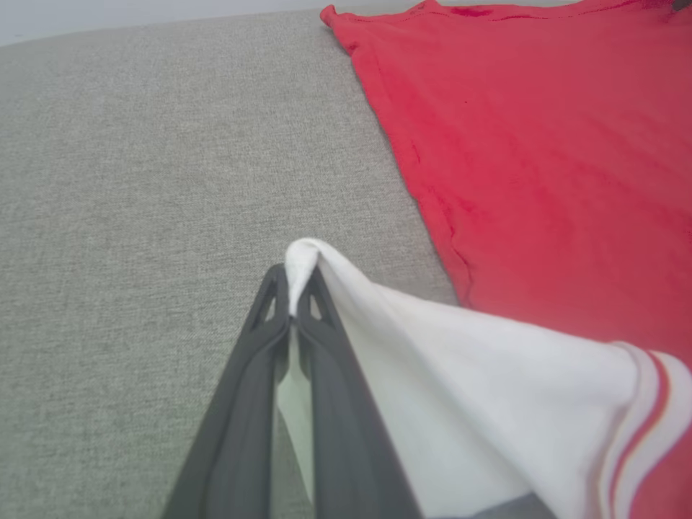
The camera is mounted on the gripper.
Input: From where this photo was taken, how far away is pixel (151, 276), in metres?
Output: about 0.152m
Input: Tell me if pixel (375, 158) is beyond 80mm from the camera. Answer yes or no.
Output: yes
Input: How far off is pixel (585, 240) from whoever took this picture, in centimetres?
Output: about 17.8cm
